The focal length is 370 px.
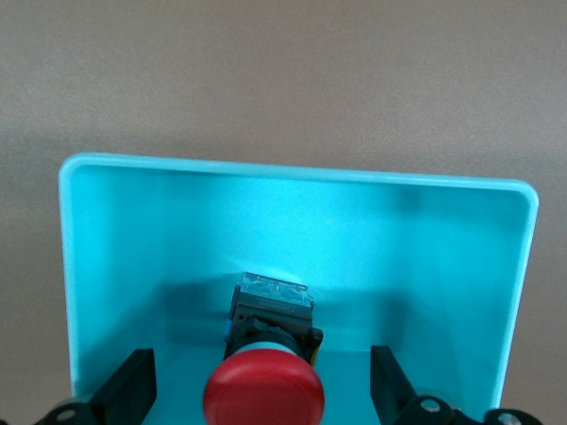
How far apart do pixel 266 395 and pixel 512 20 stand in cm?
18.8

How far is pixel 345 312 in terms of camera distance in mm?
189

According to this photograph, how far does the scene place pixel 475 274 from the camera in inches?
5.40

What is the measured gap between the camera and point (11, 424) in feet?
0.638

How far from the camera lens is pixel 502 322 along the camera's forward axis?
12.2 cm

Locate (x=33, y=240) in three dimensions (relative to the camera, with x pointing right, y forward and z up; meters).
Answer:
(-0.122, 0.178, -0.014)

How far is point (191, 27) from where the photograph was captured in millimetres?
162

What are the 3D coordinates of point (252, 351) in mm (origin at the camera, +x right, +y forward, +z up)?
(-10, 117, -45)

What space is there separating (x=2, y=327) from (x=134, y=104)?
0.436 feet

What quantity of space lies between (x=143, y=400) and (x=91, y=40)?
0.153m

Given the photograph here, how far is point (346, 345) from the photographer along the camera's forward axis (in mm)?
192

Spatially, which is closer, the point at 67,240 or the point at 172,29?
the point at 67,240

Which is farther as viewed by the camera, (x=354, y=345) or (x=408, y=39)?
(x=354, y=345)

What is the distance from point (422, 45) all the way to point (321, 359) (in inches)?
6.34

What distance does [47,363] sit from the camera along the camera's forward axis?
0.622 ft

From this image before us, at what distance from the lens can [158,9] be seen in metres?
0.161

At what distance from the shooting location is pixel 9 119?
0.549 ft

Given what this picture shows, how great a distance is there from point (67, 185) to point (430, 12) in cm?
16.3

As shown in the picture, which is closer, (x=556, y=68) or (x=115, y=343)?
(x=115, y=343)

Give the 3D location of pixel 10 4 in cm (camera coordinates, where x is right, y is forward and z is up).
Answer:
(-11.7, 15.9, 8.9)

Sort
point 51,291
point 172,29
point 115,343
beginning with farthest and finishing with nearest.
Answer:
point 51,291, point 172,29, point 115,343

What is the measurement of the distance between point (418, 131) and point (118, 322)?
15.5 centimetres

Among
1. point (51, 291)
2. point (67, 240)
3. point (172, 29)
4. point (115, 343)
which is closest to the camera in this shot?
point (67, 240)
